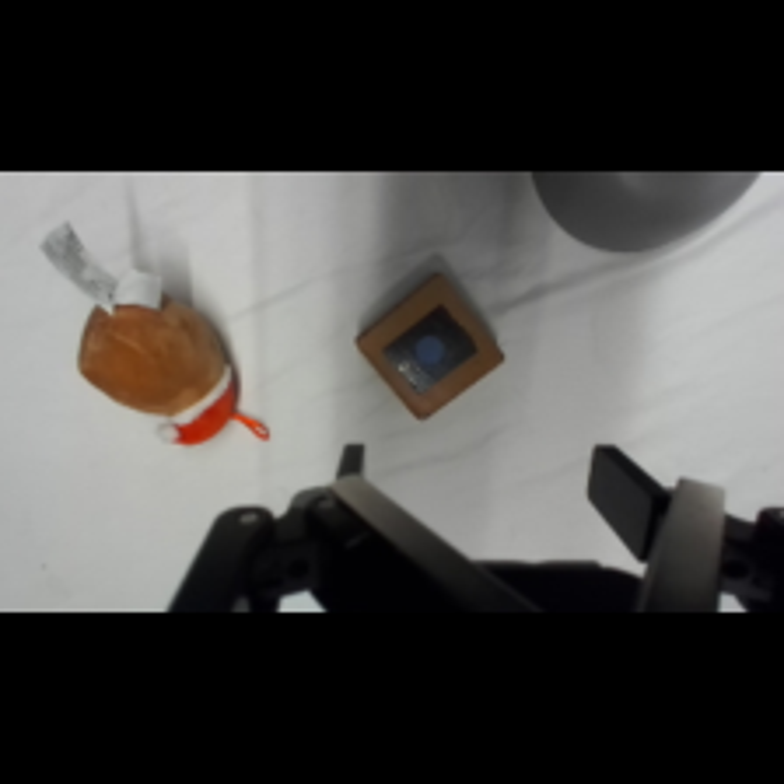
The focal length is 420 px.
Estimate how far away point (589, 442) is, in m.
0.40
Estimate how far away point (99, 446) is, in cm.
40.1
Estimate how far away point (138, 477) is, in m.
0.41
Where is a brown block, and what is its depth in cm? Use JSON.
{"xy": [432, 348], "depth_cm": 33.9}
